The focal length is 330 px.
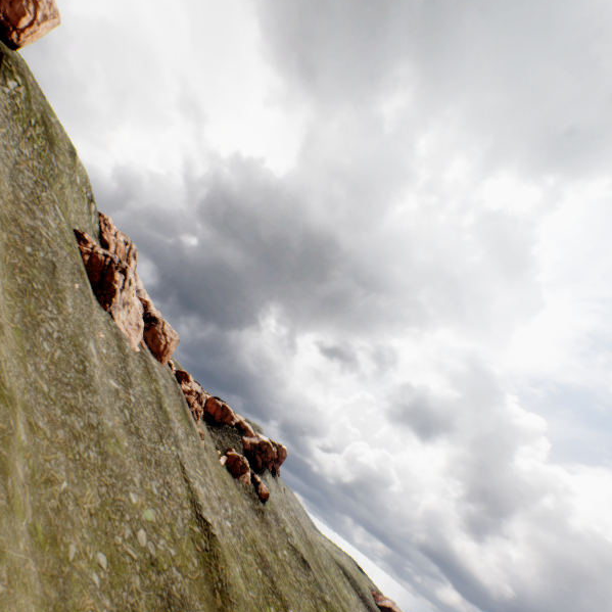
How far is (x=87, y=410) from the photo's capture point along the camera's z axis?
27196 mm

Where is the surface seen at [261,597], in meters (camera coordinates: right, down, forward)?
(-6.03, 38.21, 41.82)

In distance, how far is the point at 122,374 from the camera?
1534 inches

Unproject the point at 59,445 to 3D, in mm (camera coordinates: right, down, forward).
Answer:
(-17136, 9727, 22177)

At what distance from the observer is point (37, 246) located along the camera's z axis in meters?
31.4

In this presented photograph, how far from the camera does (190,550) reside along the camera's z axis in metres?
32.1

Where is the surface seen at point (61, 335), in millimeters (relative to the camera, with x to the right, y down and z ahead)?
(-21509, 2637, 28310)

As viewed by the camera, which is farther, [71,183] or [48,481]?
[71,183]

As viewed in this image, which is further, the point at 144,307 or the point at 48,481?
the point at 144,307

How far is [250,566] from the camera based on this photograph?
45.0 metres

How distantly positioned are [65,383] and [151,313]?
104 ft

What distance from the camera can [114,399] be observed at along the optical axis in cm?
3438

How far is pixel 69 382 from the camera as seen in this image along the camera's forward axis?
26.6 meters

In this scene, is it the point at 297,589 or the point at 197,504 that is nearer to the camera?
the point at 197,504

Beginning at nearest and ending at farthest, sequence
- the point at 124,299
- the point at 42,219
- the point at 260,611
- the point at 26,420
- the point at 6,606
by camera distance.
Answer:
the point at 6,606 < the point at 26,420 < the point at 42,219 < the point at 260,611 < the point at 124,299

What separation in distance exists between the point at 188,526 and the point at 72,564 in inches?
716

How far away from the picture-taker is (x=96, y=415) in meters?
28.2

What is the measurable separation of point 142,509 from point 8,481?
57.9ft

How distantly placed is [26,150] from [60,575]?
4366 cm

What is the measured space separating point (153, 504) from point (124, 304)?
96.7ft

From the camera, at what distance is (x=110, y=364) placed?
3755 cm

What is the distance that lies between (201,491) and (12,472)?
31.7m

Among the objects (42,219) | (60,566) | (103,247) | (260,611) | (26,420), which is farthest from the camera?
(103,247)
